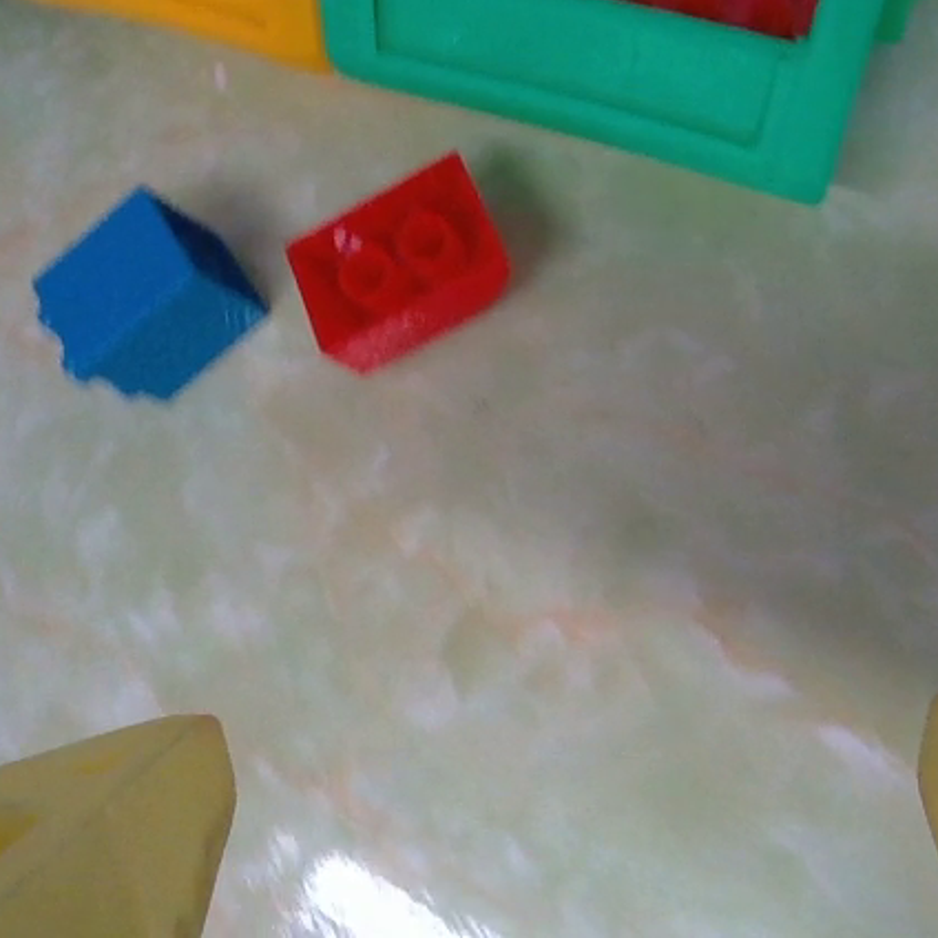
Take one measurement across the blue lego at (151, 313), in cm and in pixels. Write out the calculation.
Real span ~ 4.4 cm
Edge pixels: (82, 236), (202, 371)
Span in the image = sqrt((202 - 82)**2 + (371 - 236)**2) = 181 px
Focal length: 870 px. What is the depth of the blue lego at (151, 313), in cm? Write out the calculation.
Distance from the camera = focal length * real span / span in the image = 870 * 4.4 / 181 = 21.1 cm
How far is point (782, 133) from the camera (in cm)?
16.4
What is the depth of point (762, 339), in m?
0.19
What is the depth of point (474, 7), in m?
0.18
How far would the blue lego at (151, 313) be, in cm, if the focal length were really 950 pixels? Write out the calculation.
Distance from the camera = focal length * real span / span in the image = 950 * 4.4 / 181 = 23.1 cm
